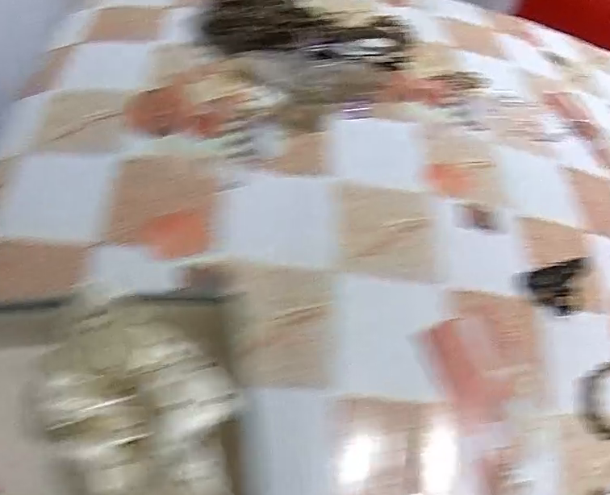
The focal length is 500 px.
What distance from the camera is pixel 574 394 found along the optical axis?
247mm

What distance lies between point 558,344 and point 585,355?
0.072ft

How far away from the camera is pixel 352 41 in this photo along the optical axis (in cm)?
39.8

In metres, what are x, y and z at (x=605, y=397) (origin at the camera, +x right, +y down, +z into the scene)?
(0.186, 0.074, 0.250)

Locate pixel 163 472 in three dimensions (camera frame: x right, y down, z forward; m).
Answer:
(-0.047, 0.076, 0.152)

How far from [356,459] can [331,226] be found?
12.5cm

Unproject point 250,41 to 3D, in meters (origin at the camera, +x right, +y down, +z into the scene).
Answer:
(-0.032, -0.156, 0.353)

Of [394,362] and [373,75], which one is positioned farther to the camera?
[373,75]

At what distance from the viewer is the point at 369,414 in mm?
220

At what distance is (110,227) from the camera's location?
0.251m

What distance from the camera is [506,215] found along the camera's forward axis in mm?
311

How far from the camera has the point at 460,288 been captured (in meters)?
0.270

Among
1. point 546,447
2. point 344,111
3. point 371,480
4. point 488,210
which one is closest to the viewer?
point 371,480

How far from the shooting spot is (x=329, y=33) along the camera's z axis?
366 mm

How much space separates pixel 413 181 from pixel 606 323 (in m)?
0.155

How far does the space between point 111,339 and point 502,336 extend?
202 mm

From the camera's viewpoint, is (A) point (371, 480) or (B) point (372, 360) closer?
(A) point (371, 480)

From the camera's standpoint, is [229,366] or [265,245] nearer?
[229,366]

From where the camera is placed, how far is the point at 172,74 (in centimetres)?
33.6

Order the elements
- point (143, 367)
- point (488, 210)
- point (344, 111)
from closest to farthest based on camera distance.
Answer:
point (143, 367)
point (488, 210)
point (344, 111)

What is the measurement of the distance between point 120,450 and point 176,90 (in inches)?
9.69

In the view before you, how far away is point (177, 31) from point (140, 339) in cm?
29.4

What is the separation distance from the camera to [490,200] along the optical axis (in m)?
0.316
